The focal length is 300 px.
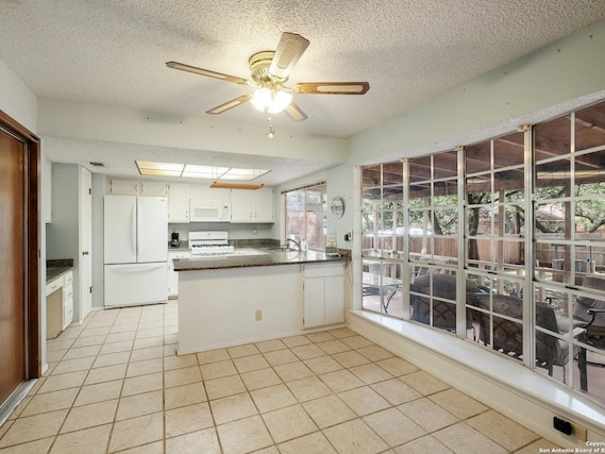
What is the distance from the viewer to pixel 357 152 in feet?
11.6

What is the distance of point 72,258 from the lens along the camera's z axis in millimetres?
3645

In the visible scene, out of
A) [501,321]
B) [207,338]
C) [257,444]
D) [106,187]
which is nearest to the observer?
[257,444]

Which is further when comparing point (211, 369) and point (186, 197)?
point (186, 197)

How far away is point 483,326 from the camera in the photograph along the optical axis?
2591 millimetres

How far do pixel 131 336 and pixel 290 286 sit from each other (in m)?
1.94

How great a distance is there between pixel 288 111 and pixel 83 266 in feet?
11.9

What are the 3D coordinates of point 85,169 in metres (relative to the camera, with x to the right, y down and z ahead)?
(-2.96, -0.78, 3.90)

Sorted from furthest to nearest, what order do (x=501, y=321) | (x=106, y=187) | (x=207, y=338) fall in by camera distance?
(x=106, y=187), (x=207, y=338), (x=501, y=321)

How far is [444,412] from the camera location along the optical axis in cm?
211

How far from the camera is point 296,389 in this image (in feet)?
7.72

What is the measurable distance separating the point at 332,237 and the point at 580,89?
2.75 m

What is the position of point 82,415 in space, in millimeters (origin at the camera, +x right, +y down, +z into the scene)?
(-1517, 1294, 1967)

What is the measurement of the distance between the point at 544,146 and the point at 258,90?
6.70 feet

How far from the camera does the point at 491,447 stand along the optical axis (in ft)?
5.86

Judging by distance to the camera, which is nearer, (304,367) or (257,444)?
(257,444)

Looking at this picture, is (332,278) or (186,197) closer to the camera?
(332,278)

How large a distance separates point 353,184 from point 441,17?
83.8 inches

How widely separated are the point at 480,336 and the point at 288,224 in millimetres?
3795

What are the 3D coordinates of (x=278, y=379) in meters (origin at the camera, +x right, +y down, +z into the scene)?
(-0.21, 1.30, 2.52)

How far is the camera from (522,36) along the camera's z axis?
178 cm

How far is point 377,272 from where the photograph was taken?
11.7 feet

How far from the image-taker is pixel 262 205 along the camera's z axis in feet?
19.6
